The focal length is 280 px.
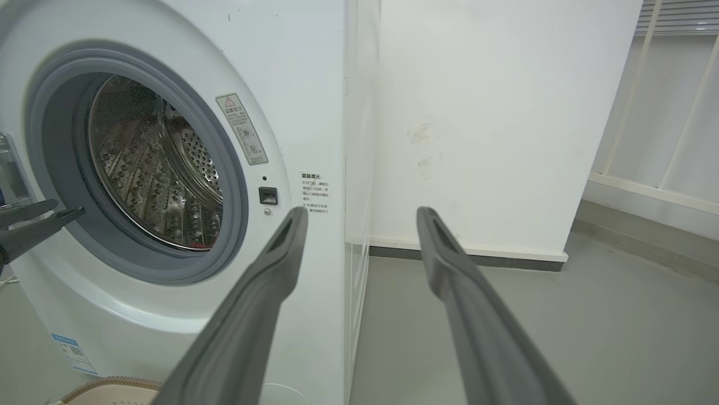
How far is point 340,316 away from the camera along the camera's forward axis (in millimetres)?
388

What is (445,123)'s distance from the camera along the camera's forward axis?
0.871m

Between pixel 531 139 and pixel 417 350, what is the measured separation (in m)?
0.708

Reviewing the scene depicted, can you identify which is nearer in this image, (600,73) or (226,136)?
(226,136)

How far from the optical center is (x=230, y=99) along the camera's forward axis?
306mm

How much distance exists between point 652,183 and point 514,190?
2.803 ft

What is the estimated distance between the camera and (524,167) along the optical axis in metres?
0.887

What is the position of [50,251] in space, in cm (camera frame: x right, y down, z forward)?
(-52.6, 8.8, 44.3)

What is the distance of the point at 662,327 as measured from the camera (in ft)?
2.483

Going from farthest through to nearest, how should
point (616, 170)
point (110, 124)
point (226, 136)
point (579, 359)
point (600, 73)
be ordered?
point (616, 170)
point (600, 73)
point (579, 359)
point (110, 124)
point (226, 136)

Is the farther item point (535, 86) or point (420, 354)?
point (535, 86)

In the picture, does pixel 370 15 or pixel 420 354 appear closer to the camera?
pixel 370 15

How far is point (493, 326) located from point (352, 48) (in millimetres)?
283

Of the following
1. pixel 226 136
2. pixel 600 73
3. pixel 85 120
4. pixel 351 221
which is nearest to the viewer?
pixel 226 136

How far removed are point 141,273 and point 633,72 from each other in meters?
1.791

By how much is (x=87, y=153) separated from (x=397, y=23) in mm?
790

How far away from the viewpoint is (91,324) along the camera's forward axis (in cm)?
48.0

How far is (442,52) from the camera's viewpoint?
0.796 m

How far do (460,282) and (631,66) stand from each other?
163.2cm

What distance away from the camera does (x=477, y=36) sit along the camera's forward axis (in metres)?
0.767

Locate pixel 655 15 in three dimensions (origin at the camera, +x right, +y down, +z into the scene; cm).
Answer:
(117.1, -72.7, 100.0)

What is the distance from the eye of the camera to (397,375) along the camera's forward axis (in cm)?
64.1

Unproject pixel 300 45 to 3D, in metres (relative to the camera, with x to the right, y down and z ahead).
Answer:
(-0.055, -0.145, 0.259)
